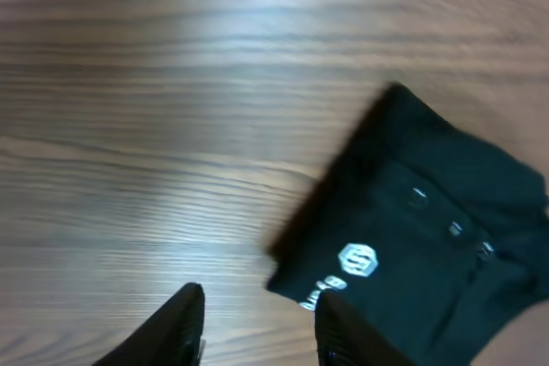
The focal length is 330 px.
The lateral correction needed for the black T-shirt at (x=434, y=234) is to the right.
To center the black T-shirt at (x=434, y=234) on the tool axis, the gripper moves 12.5 centimeters right and 6.5 centimeters down.
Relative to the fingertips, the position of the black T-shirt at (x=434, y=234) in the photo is higher.
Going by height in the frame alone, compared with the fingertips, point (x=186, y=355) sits lower.
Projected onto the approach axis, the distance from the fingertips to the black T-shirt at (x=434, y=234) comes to 12.6 centimeters.
